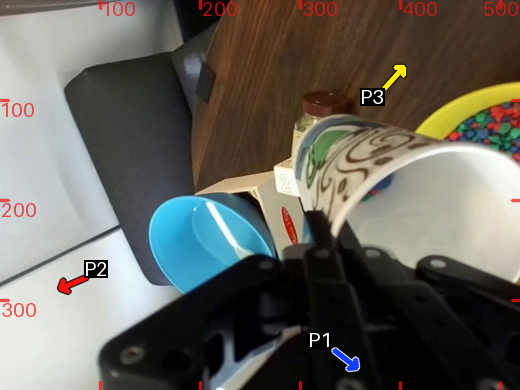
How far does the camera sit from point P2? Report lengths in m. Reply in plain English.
1.616 m or so.
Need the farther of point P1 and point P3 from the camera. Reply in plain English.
Point P3 is further away.
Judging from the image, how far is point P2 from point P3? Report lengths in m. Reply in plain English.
About 1.655 m, straight-line.
